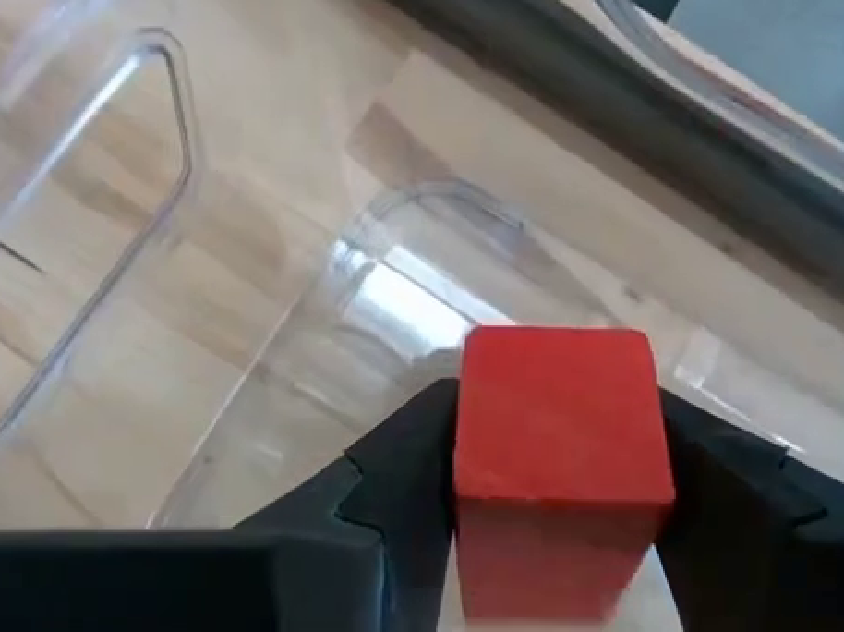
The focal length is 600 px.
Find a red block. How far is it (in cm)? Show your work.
Location: (556, 425)
Edges: (453, 474), (673, 474)
Apparent size = 673 - 453 = 220 px
True size ~ 3.0 cm
Distance = focal length * true size / apparent size = 600 * 3.0 / 220 = 8.2 cm
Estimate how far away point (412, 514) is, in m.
0.07
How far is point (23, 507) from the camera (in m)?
0.16
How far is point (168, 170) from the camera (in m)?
0.17
